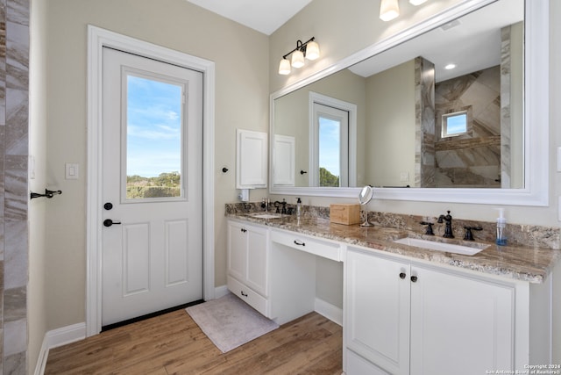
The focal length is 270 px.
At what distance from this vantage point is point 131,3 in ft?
7.34

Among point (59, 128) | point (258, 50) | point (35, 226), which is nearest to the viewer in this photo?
point (35, 226)

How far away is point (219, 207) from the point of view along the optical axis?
8.93 ft

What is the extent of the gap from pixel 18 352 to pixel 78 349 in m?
1.04

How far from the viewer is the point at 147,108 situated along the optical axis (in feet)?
7.86

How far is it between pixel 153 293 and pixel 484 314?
2.40 m

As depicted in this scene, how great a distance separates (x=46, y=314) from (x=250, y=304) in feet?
4.79

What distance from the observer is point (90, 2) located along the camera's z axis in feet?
6.75

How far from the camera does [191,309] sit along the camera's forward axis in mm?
2455

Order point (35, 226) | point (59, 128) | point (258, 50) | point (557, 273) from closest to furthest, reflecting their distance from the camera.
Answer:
point (557, 273) → point (35, 226) → point (59, 128) → point (258, 50)

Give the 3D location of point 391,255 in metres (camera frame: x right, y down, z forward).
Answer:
(0.55, 0.33, 1.32)

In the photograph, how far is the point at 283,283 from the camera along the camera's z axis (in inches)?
86.8

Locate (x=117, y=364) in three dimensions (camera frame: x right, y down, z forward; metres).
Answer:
(-1.06, 1.14, 1.73)

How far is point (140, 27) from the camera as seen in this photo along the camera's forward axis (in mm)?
2285

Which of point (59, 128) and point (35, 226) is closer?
point (35, 226)

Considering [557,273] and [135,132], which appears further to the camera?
[135,132]

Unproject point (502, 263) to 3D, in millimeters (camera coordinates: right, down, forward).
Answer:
(834, 286, 1003)

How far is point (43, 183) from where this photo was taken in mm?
1771

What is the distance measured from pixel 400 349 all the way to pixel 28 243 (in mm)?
1736

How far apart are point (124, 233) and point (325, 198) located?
1762 millimetres

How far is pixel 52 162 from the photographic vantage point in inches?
74.7

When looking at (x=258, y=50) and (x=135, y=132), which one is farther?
(x=258, y=50)

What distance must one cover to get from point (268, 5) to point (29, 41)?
2090 mm
